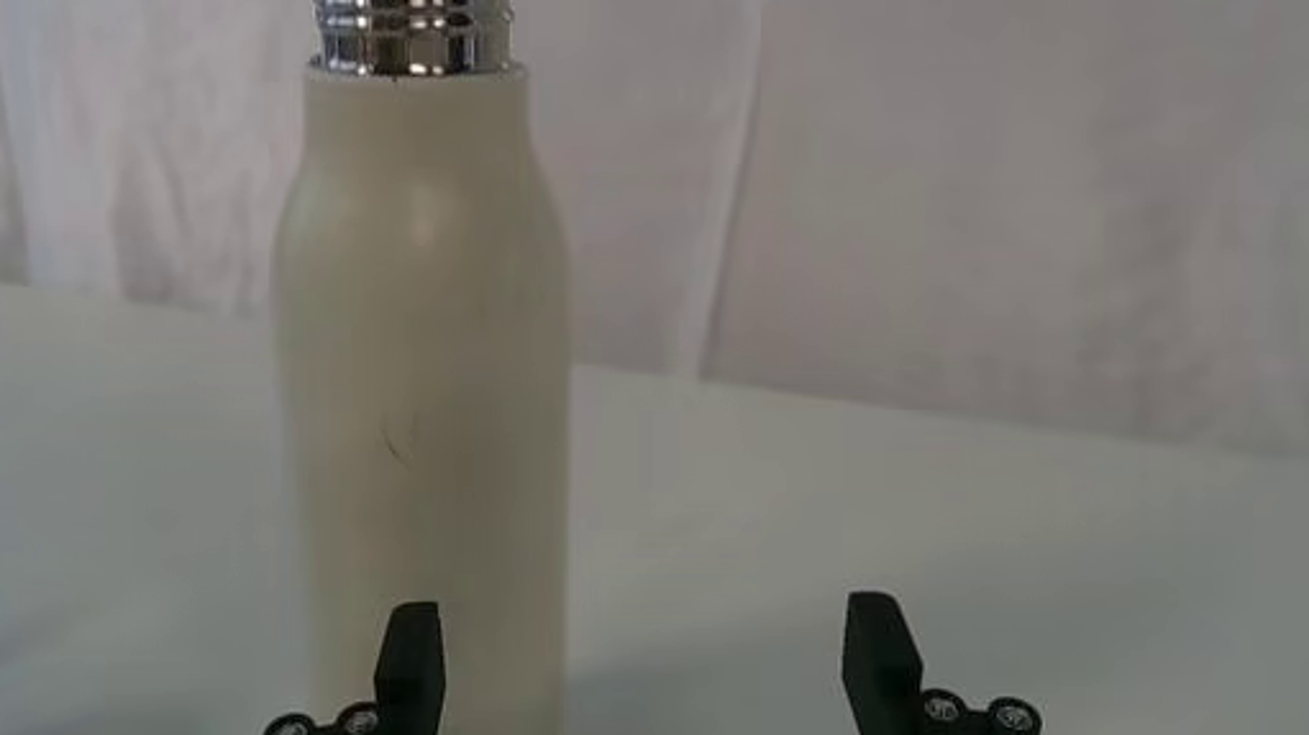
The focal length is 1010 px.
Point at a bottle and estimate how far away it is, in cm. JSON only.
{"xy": [418, 259], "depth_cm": 19.9}
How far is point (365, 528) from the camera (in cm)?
21.7
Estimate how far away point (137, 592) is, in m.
0.370
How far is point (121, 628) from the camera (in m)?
0.351
